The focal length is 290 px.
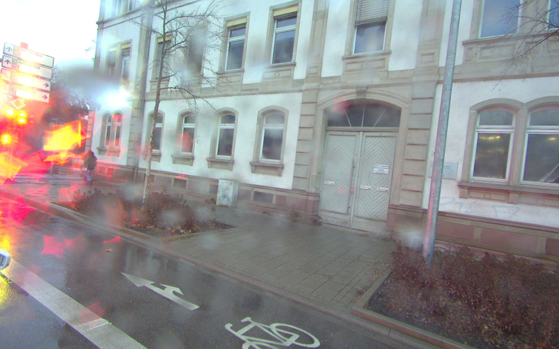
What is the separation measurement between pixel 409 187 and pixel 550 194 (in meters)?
3.02

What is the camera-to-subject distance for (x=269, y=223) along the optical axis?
343 inches

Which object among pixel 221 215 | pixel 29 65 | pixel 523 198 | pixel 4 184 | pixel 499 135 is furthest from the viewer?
pixel 29 65

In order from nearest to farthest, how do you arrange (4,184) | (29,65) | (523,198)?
(523,198) → (4,184) → (29,65)

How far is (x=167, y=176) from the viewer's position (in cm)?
1391

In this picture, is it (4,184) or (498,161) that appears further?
(4,184)

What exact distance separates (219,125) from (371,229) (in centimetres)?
759

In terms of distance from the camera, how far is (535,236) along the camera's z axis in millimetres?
6764

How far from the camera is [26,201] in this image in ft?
27.4

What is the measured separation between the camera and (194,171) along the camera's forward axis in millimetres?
12978

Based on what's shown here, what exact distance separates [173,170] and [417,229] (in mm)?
10793

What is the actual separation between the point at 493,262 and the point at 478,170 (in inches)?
90.1

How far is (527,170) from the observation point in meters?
7.08

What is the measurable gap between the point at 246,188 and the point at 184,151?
14.6 ft

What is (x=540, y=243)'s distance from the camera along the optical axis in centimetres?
671

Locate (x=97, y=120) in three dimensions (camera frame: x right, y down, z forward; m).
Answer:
(-11.12, -3.62, 17.45)

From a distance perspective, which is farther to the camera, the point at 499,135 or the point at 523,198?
the point at 499,135

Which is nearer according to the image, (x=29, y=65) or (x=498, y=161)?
(x=498, y=161)

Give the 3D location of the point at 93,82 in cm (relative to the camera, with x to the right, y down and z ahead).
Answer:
(-972, -499, 1492)

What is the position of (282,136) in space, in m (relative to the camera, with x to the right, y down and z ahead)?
(0.07, -1.65, 10.81)

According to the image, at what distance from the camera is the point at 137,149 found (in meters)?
15.2

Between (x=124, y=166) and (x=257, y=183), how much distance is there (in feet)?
29.2

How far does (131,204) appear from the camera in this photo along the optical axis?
6.97 m
